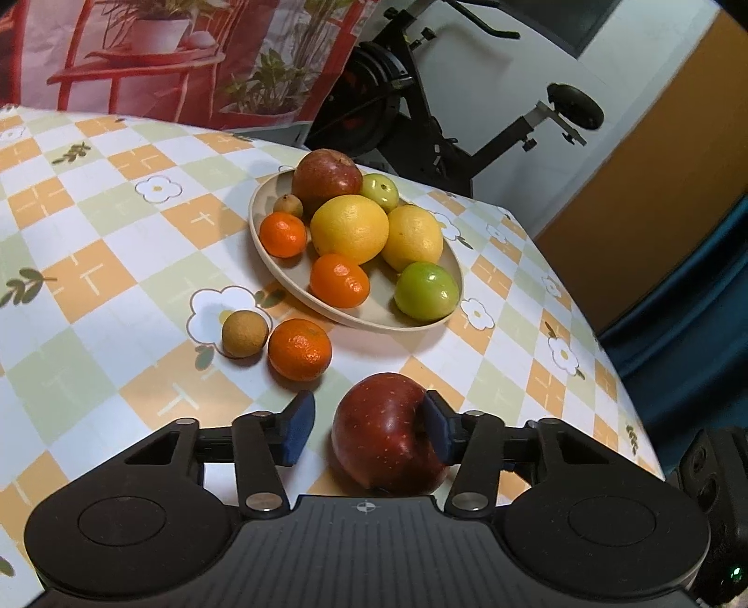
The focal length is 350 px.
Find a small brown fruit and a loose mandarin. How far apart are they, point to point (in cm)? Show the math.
Small brown fruit: pixel (244, 333), depth ≈ 18.9 cm
Loose mandarin: pixel (299, 349), depth ≈ 19.2 cm
Gap in the image plane ≈ 3.3 cm
Depth gap = 19.2 - 18.9 = 0.3 cm
Total distance = sqrt(gap in the image plane^2 + depth gap^2) = sqrt(3.3^2 + 0.3^2) = 3.3 cm
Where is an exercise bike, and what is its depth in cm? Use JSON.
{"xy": [420, 144], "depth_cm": 114.2}
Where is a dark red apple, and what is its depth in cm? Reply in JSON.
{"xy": [384, 435], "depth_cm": 14.1}
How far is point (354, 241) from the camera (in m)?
0.252
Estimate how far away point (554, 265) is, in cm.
81.9
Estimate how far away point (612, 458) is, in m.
0.065
